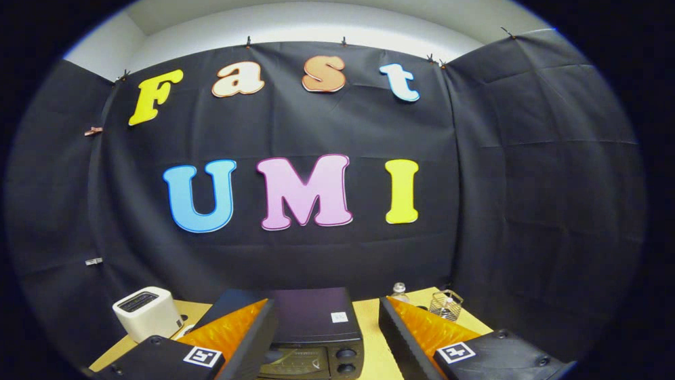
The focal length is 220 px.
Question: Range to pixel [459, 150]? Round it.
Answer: About 1.04 m.

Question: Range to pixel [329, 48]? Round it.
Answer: About 0.92 m.

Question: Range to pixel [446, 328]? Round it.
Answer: About 0.08 m.

